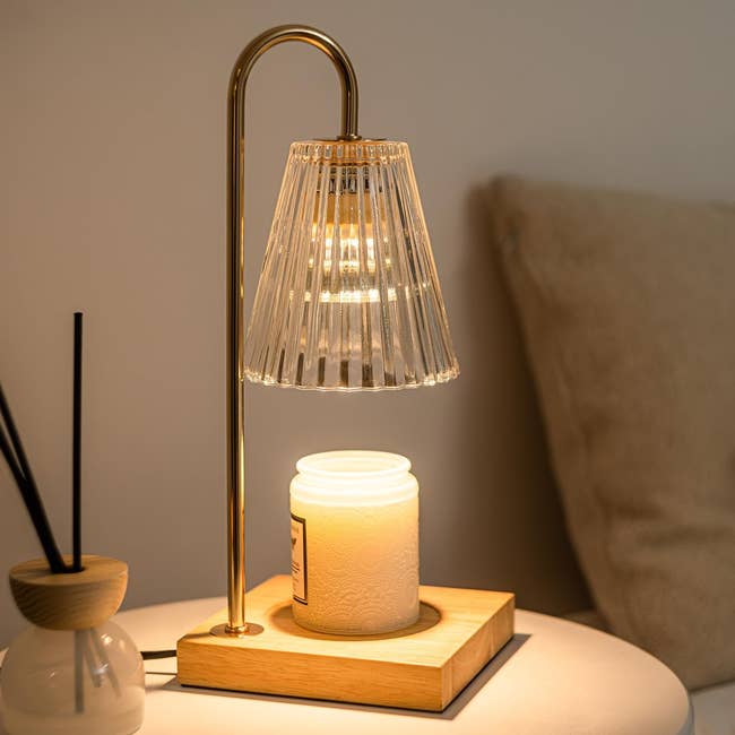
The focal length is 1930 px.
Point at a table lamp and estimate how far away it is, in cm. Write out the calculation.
Position in the image: (336, 342)
Endpoints: (319, 31), (347, 698)
Size in the image = sqrt((347 - 319)^2 + (698 - 31)^2) = 668 px
Physical size: about 34.5 cm
Distance from the camera = focal length * physical size / size in the image = 1930 * 34.5 / 668 = 99.7 cm
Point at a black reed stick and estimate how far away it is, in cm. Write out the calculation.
Position in the image: (76, 444)
Endpoints: (76, 571), (78, 311)
Size in the image = sqrt((78 - 76)^2 + (571 - 311)^2) = 260 px
Physical size: about 12.6 cm
Distance from the camera = focal length * physical size / size in the image = 1930 * 12.6 / 260 = 93.5 cm
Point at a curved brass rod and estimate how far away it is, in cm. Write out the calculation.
Position in the image: (239, 287)
Endpoints: (225, 627), (288, 25)
Size in the image = sqrt((288 - 225)^2 + (627 - 25)^2) = 605 px
Physical size: about 32.0 cm
Distance from the camera = focal length * physical size / size in the image = 1930 * 32.0 / 605 = 102.1 cm
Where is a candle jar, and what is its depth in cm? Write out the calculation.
Position in the image: (354, 543)
Endpoints: (352, 450), (356, 633)
Size in the image = sqrt((356 - 352)^2 + (633 - 450)^2) = 183 px
Physical size: about 9.8 cm
Distance from the camera = focal length * physical size / size in the image = 1930 * 9.8 / 183 = 103.4 cm
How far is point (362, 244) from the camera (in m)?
0.988
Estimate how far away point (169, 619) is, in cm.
114.4
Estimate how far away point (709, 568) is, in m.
1.230
